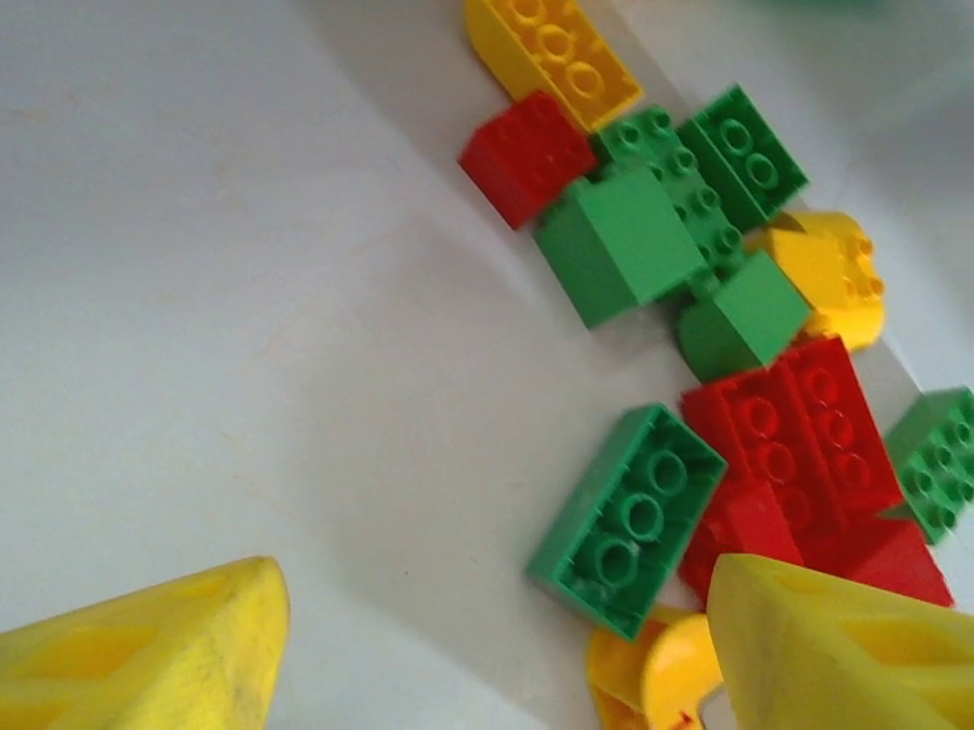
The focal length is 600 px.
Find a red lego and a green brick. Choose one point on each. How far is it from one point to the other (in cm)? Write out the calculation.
Red lego: pixel (522, 158), depth ~ 18.9 cm
Green brick: pixel (614, 546), depth ~ 17.5 cm
Offset across the image ~ 12.1 cm
Depth offset = 18.9 - 17.5 = 1.4 cm
Straight-line distance = sqrt(offset across the image**2 + depth offset**2) = sqrt(12.1**2 + 1.4**2) = 12.2 cm
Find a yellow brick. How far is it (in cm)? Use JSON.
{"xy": [536, 44], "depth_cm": 20.0}
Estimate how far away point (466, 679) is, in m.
0.171
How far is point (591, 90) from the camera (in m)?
0.204
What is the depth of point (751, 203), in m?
0.215
